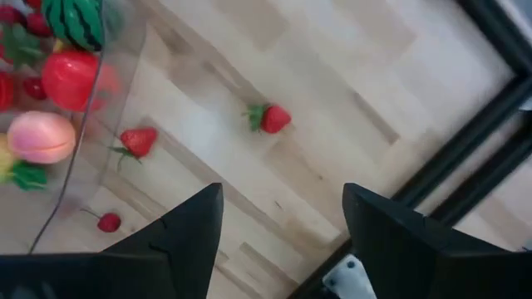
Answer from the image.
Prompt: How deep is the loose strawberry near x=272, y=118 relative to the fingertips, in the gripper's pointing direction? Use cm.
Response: about 17.7 cm

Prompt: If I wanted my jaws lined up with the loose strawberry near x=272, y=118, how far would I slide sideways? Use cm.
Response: left: 0.3 cm

